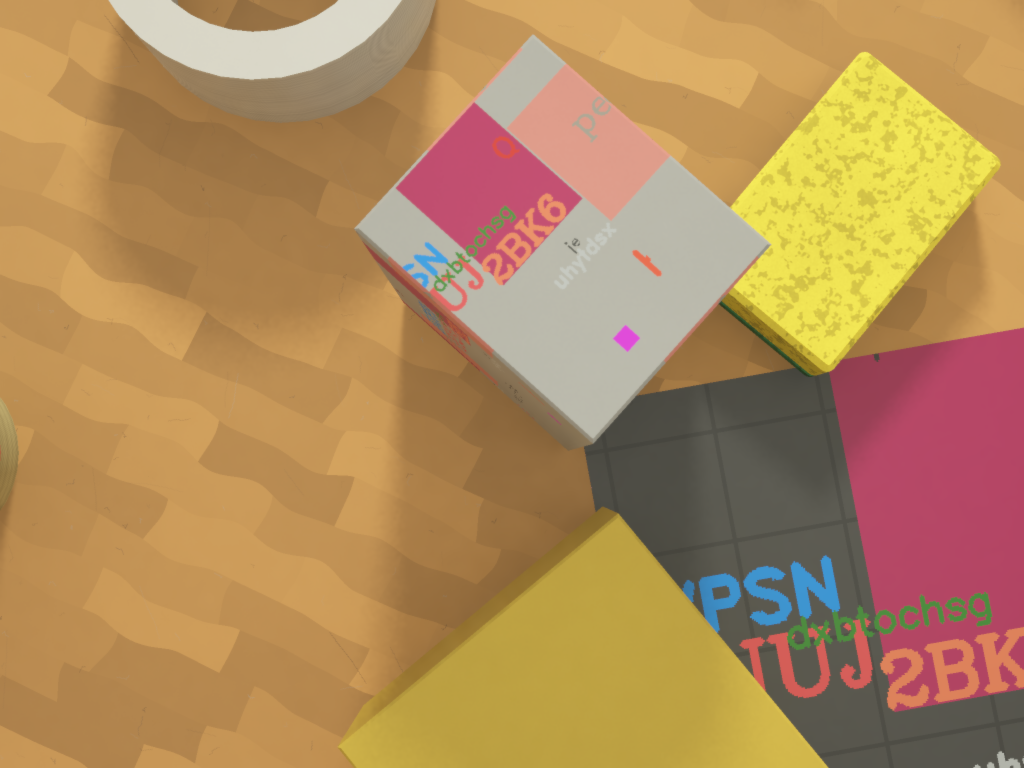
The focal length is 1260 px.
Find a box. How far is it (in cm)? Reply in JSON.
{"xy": [557, 245], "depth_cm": 29.0}
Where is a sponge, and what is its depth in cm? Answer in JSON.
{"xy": [851, 213], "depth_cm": 39.8}
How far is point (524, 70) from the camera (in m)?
0.29
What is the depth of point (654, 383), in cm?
42.1
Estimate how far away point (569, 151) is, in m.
0.29
